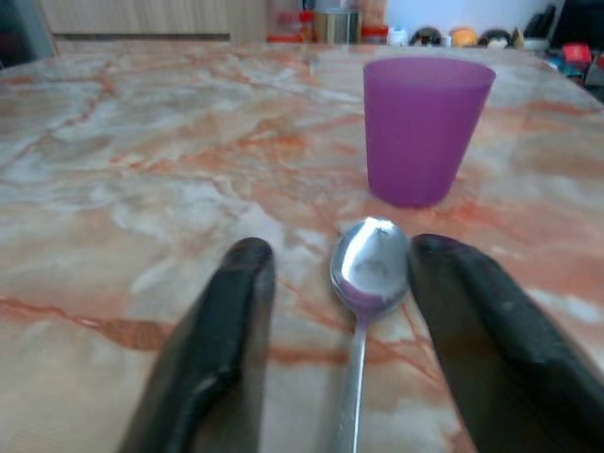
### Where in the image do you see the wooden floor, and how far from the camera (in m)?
This image doesn't seem to have a wooden floor in it.

### Answer this for the image: the spot at pixel 546,92 closer to the camera than the spot at pixel 39,306?
no

### What depth would a depth sensor at the camera report for the spot at pixel 169,34 in m?
The camera is 0.957 m from the spot at pixel 169,34.

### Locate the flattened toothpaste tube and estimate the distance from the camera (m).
I can't tell, because I don't see any flattened toothpaste tube.

### Need depth of the metal spoon from the camera. Answer in m.
It's roughly 0.169 m from the lens.

### Give me the depth of the cup. Answer in m.
Its depth is about 0.199 m.

